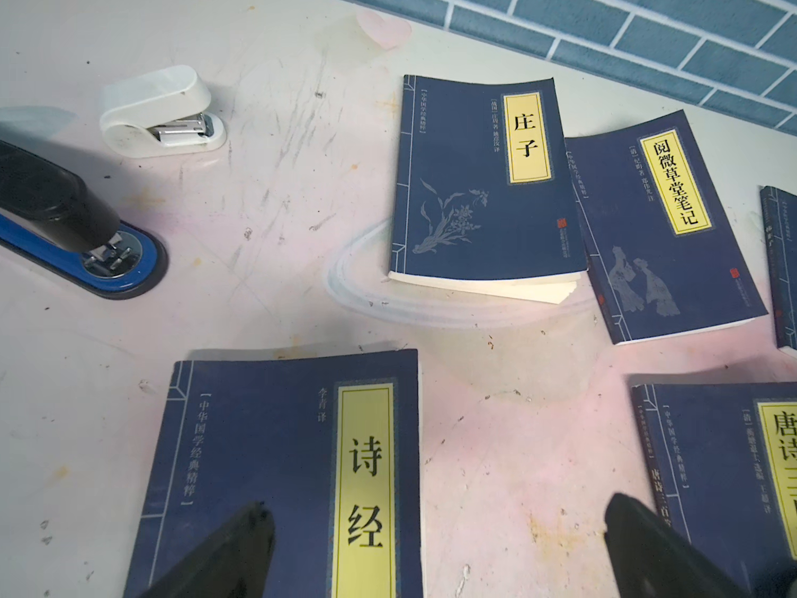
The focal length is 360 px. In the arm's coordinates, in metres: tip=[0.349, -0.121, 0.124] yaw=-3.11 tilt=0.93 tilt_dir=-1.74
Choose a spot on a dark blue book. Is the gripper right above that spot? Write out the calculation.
Dark blue book: pixel (293, 433)
Where the gripper would land: (396, 494)
Offset right in the picture ~ -0.049 m
Offset up in the picture ~ 0.026 m
Picture right, in the arm's axes = (cos(yaw), sin(yaw)) = (cos(-3.11), sin(-3.11)) = (-1.000, -0.032)
Picture up, in the arm's axes = (-sin(yaw), cos(yaw)) = (0.032, -1.000)
Move = offset right * picture right + offset up * picture up = -0.049 * (-1.000, -0.032) + 0.026 * (0.032, -1.000) = (0.050, -0.024) m
Target = tip + move = (0.349, -0.121) + (0.050, -0.024) = (0.399, -0.145) m
Distance to move = sqrt(0.050**2 + (-0.024)**2) = 0.055 m
Lined up (within 0.02 m)? 0.055 >= 0.02, so no
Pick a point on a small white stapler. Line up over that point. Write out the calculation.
Small white stapler: pixel (155, 117)
Where the gripper would land: (396, 494)
Offset right in the picture ~ -0.152 m
Offset up in the picture ~ 0.191 m
Picture right, in the arm's axes = (cos(yaw), sin(yaw)) = (cos(-3.11), sin(-3.11)) = (-1.000, -0.032)
Picture up, in the arm's axes = (-sin(yaw), cos(yaw)) = (0.032, -1.000)
Move = offset right * picture right + offset up * picture up = -0.152 * (-1.000, -0.032) + 0.191 * (0.032, -1.000) = (0.158, -0.186) m
Target = tip + move = (0.349, -0.121) + (0.158, -0.186) = (0.507, -0.307) m
Distance to move = sqrt(0.158**2 + (-0.186)**2) = 0.244 m
Lined up already (within 0.02 m)? 0.244 >= 0.02, so no
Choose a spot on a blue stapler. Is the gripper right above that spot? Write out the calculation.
Blue stapler: pixel (60, 221)
Where the gripper would land: (396, 494)
Offset right in the picture ~ -0.154 m
Offset up in the picture ~ 0.102 m
Picture right, in the arm's axes = (cos(yaw), sin(yaw)) = (cos(-3.11), sin(-3.11)) = (-1.000, -0.032)
Picture up, in the arm's axes = (-sin(yaw), cos(yaw)) = (0.032, -1.000)
Move = offset right * picture right + offset up * picture up = -0.154 * (-1.000, -0.032) + 0.102 * (0.032, -1.000) = (0.157, -0.097) m
Target = tip + move = (0.349, -0.121) + (0.157, -0.097) = (0.506, -0.218) m
Distance to move = sqrt(0.157**2 + (-0.097)**2) = 0.185 m
Lined up (within 0.02 m)? 0.185 >= 0.02, so no
